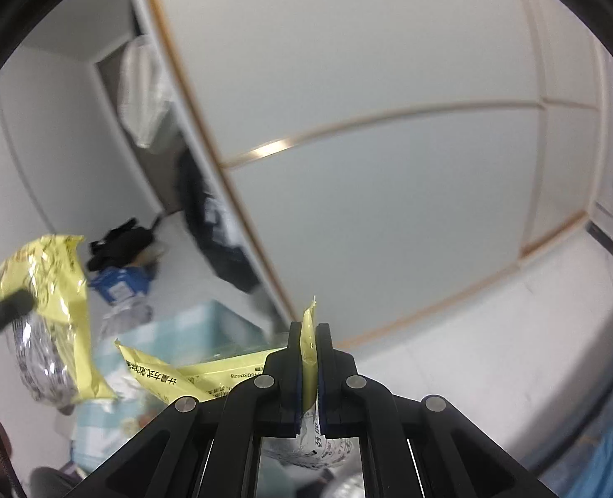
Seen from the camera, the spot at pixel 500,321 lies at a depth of 69.9 cm.
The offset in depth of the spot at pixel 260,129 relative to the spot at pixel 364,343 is -38.3 cm.
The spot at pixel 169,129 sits 45.0 cm from the camera.
